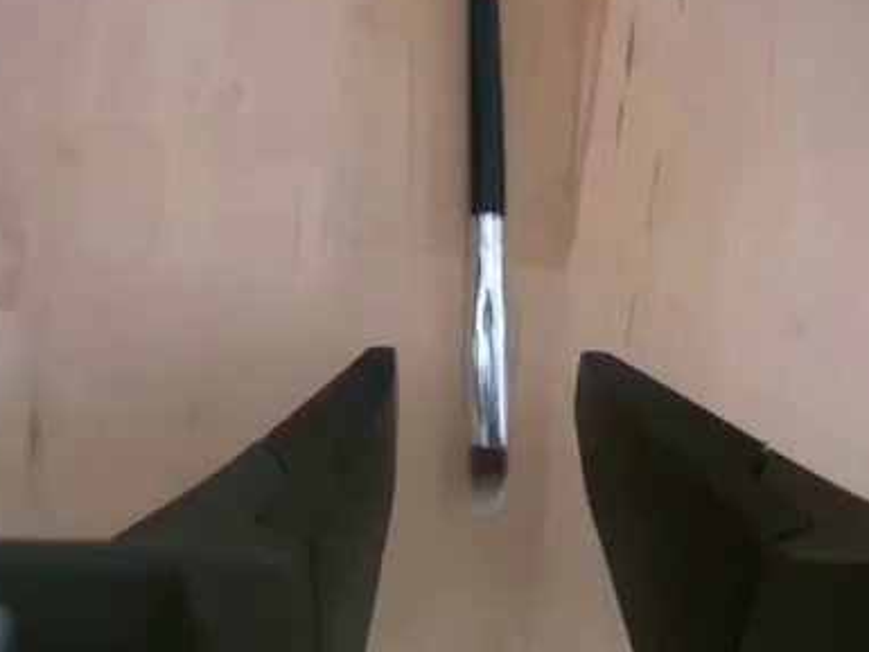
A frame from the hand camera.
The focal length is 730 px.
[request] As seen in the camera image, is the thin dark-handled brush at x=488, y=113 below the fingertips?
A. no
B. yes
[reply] A
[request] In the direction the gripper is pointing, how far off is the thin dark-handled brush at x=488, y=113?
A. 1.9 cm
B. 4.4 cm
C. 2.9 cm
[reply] B
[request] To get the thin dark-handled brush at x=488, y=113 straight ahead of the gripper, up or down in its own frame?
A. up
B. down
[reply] A
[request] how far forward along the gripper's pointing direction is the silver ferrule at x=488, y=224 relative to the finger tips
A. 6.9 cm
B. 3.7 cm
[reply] B
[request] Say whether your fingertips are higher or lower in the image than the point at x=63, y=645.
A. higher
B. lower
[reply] A
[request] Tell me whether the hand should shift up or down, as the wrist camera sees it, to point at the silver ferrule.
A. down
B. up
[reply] B
